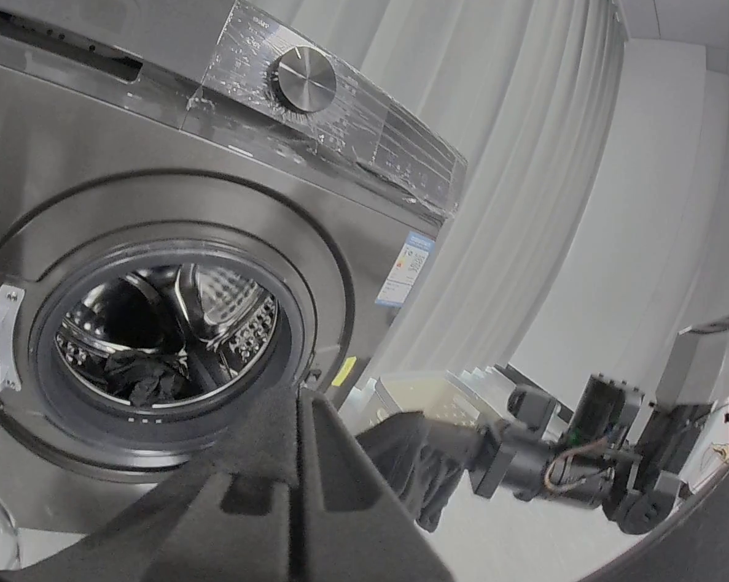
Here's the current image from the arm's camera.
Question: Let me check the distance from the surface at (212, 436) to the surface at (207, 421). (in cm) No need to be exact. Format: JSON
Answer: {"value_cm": 3}

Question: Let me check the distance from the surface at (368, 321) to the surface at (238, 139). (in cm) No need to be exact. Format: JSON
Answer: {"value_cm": 31}

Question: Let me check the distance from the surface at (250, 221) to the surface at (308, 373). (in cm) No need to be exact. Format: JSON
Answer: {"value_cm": 26}

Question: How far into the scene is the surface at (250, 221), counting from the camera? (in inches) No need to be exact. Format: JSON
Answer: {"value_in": 11}

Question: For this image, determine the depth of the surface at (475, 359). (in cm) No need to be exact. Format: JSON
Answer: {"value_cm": 204}

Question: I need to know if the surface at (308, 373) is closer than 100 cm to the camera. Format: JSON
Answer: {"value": true}

